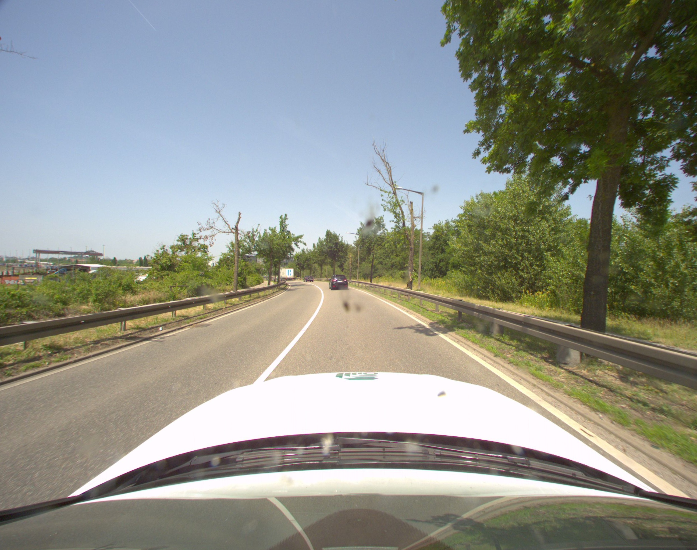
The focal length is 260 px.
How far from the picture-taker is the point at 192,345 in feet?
19.9

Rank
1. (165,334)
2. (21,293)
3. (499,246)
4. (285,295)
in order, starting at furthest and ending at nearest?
(285,295) > (499,246) > (21,293) > (165,334)

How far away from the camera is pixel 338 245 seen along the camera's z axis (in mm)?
49846

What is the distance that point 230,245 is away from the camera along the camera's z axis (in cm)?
3781

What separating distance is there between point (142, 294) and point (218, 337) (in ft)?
30.0

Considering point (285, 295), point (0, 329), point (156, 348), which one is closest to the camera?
point (0, 329)

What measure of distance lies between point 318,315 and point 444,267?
1255 inches

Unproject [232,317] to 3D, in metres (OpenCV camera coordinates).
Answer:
(-4.73, 1.69, 10.20)

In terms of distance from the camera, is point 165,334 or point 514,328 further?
point 165,334

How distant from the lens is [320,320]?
9058mm

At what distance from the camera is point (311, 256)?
73.1m

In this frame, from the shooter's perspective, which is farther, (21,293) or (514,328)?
(21,293)

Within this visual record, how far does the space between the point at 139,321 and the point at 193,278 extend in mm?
11358

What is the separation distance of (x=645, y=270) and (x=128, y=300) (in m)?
19.6

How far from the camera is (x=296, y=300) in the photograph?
54.8ft

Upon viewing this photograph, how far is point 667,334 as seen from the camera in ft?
20.6

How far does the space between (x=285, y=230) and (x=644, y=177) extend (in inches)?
1459

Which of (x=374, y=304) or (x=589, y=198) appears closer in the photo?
(x=589, y=198)

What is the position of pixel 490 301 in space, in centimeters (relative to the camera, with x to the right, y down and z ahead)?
(761, 155, 1444)

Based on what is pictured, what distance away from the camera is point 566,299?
10.7 m

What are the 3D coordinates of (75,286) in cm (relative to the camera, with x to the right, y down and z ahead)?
(-1043, 47, 979)

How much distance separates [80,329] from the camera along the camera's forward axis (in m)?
5.36

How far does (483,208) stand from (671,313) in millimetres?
9101
